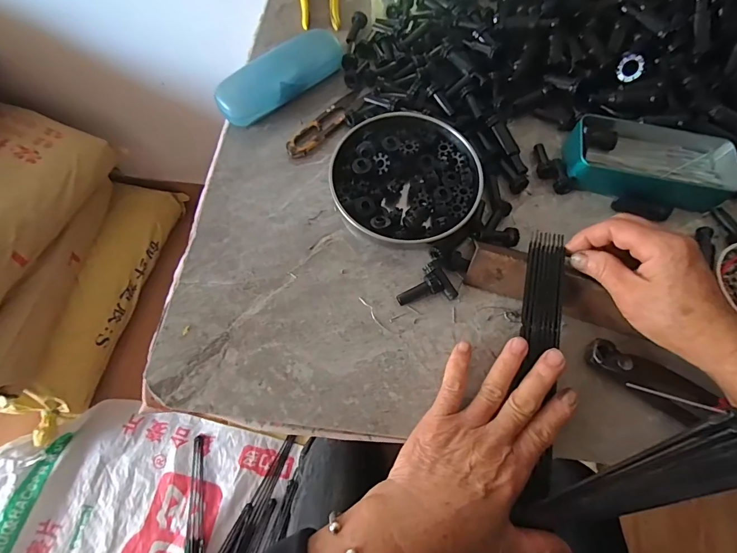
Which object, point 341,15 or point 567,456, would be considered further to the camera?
point 341,15

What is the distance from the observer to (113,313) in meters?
1.032

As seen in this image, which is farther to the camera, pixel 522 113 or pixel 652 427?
pixel 522 113

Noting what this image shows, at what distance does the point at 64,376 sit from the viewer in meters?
0.935

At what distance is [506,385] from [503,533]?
3.85 inches

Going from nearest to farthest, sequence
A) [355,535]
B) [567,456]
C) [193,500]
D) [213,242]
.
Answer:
[355,535], [567,456], [213,242], [193,500]

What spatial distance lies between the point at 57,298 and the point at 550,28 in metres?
1.105

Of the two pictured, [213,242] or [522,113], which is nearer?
[213,242]

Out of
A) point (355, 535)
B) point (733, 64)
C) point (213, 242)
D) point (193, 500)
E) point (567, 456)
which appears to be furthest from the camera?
point (193, 500)

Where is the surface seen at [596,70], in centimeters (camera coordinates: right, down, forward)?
(24.5, -22.1, 41.9)

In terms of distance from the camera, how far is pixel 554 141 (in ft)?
1.386

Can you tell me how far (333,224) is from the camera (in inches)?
14.61

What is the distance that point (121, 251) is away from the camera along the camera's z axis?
1084 millimetres

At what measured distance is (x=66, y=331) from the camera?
93.3 cm

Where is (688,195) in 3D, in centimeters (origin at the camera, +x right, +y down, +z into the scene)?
(30.1, -7.7, 36.8)

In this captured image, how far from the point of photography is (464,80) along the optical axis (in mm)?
422

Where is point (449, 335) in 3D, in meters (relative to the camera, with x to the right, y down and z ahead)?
(0.069, 0.051, 0.335)

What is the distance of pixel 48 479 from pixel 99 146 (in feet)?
2.668

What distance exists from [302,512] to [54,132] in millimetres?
985

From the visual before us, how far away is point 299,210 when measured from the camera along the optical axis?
0.377m

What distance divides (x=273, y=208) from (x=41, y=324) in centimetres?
83.7

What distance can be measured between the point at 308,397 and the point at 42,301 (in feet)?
2.943

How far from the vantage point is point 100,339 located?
1.000 meters
